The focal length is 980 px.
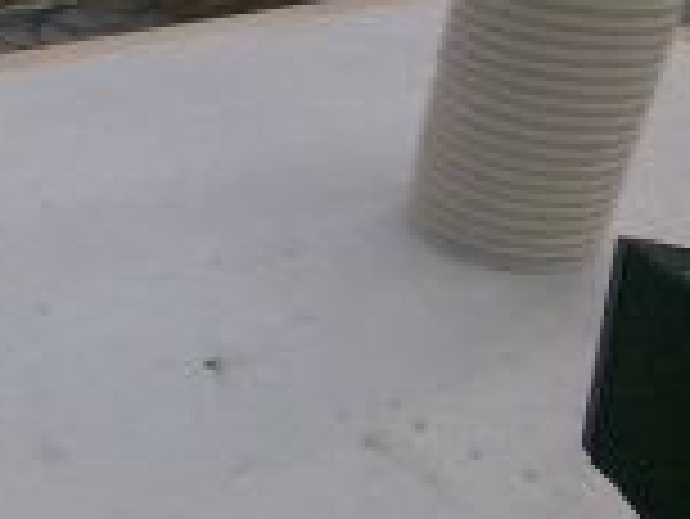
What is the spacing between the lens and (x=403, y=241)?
0.371 meters

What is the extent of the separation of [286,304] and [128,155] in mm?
121

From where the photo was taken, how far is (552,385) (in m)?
0.306

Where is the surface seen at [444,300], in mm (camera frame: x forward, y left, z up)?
(339, -30, -14)

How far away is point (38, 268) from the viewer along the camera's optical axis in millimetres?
313

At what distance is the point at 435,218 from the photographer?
0.369 metres

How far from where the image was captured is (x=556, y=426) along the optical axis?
288mm

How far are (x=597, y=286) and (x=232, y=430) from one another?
0.526 ft

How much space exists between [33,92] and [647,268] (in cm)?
39.1

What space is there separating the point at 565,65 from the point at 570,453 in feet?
0.408

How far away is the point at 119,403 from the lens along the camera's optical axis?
0.259 metres

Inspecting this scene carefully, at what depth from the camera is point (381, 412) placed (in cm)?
27.8

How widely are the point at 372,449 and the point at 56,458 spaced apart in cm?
8.3

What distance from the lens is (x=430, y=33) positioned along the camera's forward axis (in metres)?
0.617

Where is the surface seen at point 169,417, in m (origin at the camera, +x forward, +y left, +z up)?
(0.259, 0.047, -0.042)

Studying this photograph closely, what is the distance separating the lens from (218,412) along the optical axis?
0.265m

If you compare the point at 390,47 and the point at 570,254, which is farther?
the point at 390,47

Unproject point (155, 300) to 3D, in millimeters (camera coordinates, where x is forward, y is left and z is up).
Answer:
(308, 61, -13)

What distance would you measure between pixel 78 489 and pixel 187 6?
262.6 cm
